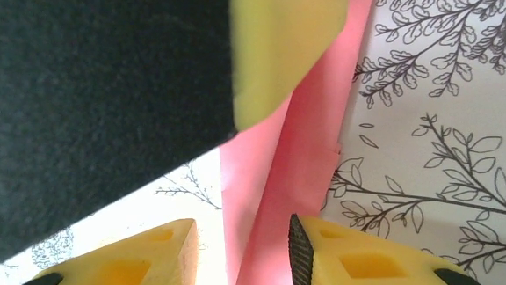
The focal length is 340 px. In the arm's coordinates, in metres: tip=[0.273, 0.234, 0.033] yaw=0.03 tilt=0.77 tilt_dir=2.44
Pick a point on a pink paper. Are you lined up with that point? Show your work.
Pink paper: pixel (306, 157)
Going straight down, the gripper lands at: (283, 214)
Offset right in the image ≈ 0.009 m
Offset up in the image ≈ 0.019 m
Image right, in the arm's axes = (cos(yaw), sin(yaw)) = (cos(0.03), sin(0.03)) = (1.000, 0.030)
Image up, in the arm's axes = (-sin(yaw), cos(yaw)) = (-0.030, 1.000)
Move = offset right × image right + offset up × image up = 0.009 × (1.000, 0.030) + 0.019 × (-0.030, 1.000) = (0.008, 0.019) m
Goal = tip + move = (0.273, 0.234) + (0.008, 0.019) = (0.281, 0.253) m
Length of the move = √(0.008² + 0.019²) = 0.021 m
Lined up (within 0.02 m)? 0.021 ≥ 0.02, so no
